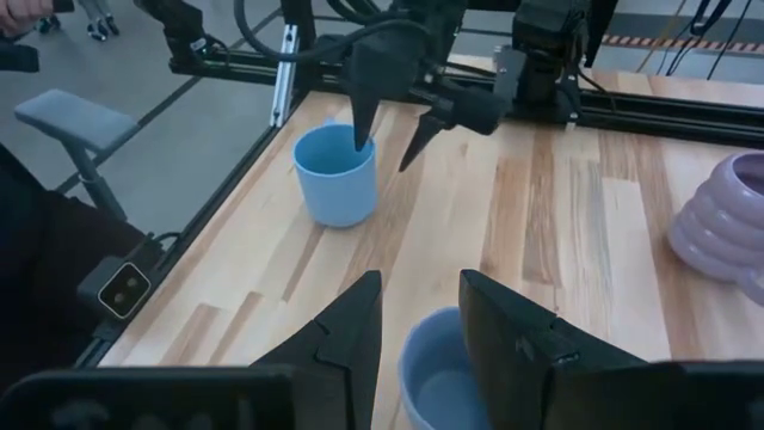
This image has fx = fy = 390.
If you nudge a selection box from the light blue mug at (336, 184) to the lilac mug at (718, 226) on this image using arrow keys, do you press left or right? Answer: right
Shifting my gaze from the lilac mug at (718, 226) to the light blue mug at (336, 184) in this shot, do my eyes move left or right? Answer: left
